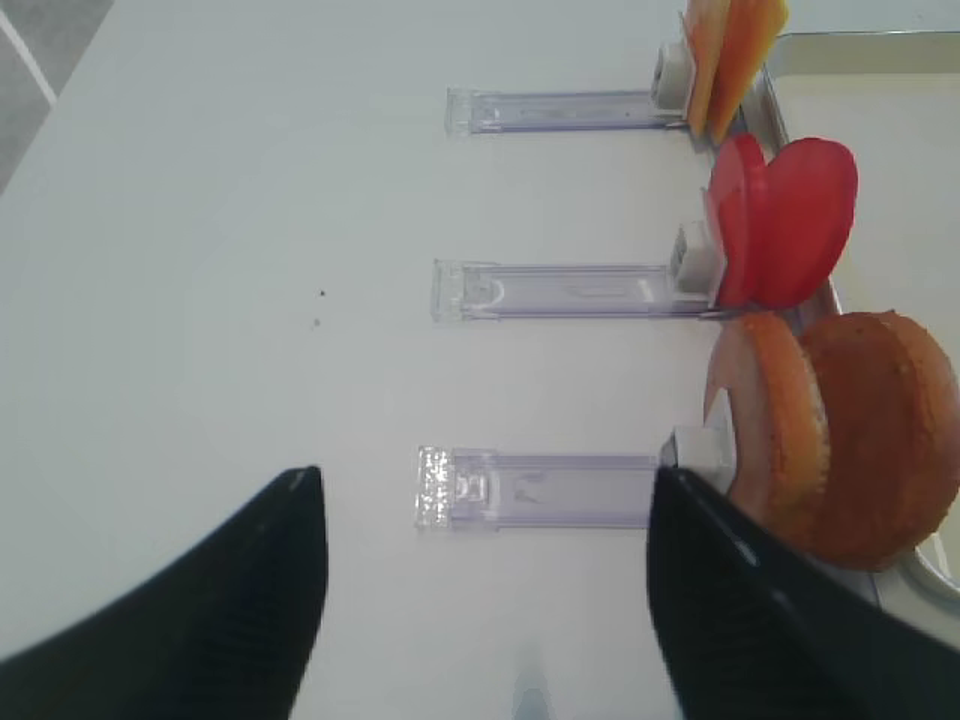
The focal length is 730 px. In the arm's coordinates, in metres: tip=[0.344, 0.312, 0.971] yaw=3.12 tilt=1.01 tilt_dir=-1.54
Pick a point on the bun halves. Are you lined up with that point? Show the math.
Bun halves: at (840, 435)
Going straight down, the gripper lands at: (525, 709)
Gap right in the image ≈ 0.123 m
Gap up in the image ≈ 0.081 m
Image right, in the arm's axes = (cos(yaw), sin(yaw)) = (cos(3.12), sin(3.12)) = (-1.000, 0.022)
Image up, in the arm's axes = (-sin(yaw), cos(yaw)) = (-0.022, -1.000)
Move = gap right * image right + gap up * image up = 0.123 * (-1.000, 0.022) + 0.081 * (-0.022, -1.000) = (-0.125, -0.078) m
Target = tip + move = (0.344, 0.312) + (-0.125, -0.078) = (0.219, 0.234) m
Distance to move = sqrt((-0.125)^2 + (-0.078)^2) = 0.147 m
Lined up (within 0.02 m)? 0.147 >= 0.02, so no
